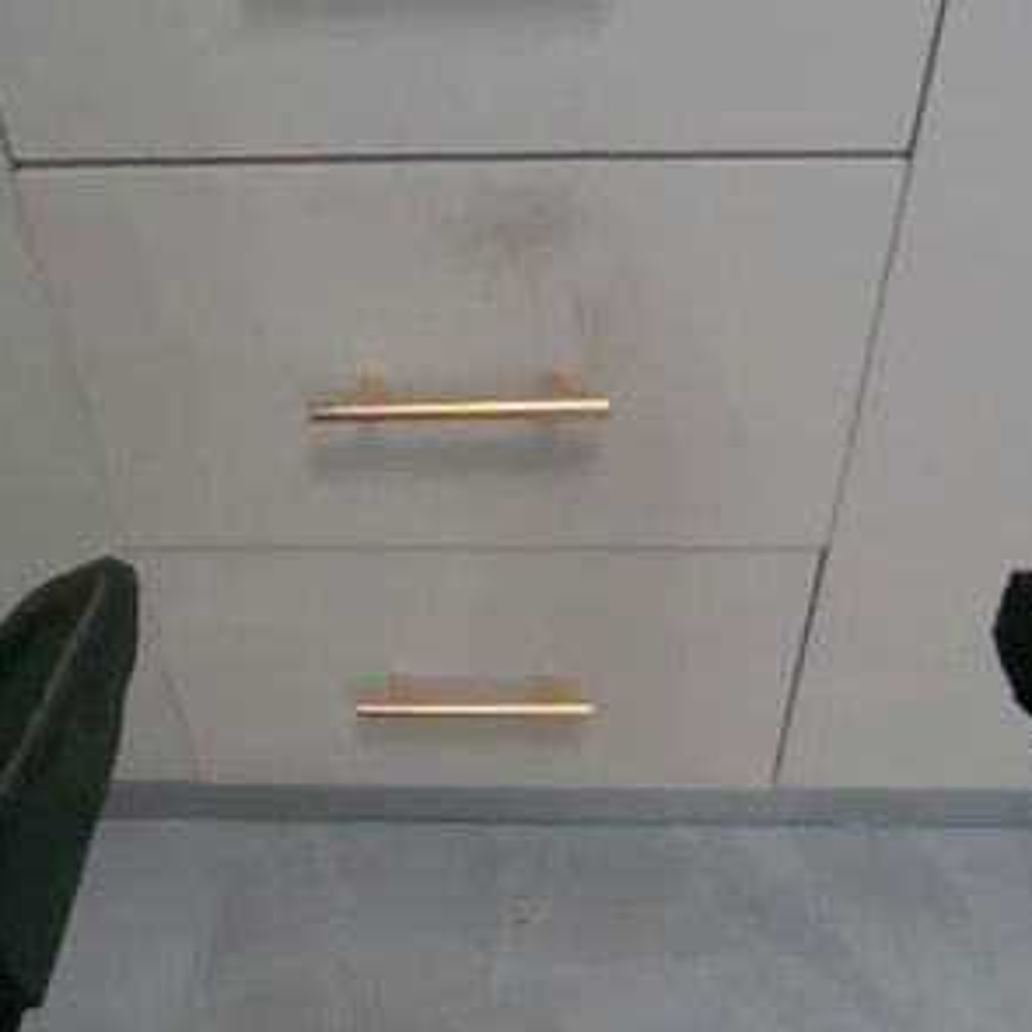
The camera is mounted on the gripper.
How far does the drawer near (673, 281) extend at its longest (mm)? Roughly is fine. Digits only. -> 403
